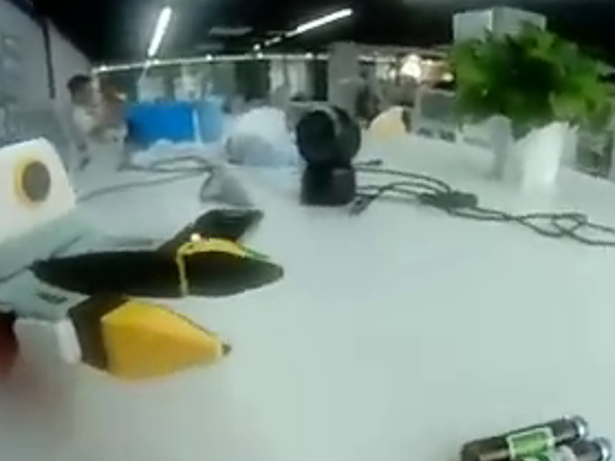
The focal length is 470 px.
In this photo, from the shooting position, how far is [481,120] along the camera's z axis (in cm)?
85.4

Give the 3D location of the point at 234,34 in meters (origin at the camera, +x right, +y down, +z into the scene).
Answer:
(-0.914, -2.624, 5.784)

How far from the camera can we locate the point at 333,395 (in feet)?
0.813

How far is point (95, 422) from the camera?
21.8cm

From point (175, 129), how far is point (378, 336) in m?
1.315

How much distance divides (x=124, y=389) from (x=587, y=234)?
56.6 centimetres

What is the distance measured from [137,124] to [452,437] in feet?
4.118

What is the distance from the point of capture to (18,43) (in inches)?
147.38

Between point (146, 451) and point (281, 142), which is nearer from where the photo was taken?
point (146, 451)

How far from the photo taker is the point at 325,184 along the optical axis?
65.6 cm

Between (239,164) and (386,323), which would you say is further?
(239,164)

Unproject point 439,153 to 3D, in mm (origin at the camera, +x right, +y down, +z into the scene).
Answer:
(354, -210, 1210)

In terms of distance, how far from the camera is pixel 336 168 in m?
0.655

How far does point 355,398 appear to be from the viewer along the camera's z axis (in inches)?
9.64

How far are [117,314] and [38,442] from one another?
0.099 meters

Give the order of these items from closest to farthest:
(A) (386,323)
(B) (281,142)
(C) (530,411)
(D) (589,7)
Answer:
(C) (530,411), (A) (386,323), (B) (281,142), (D) (589,7)

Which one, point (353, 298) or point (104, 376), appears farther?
point (353, 298)

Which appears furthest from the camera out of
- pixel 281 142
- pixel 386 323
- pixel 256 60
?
pixel 256 60

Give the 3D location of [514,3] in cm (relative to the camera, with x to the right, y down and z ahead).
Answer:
(236.7, -260.4, 449.4)

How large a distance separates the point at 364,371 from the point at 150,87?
6233 mm

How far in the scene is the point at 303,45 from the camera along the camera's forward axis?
5903 millimetres

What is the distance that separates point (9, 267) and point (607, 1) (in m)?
5.323

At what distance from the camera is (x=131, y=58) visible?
5696 millimetres
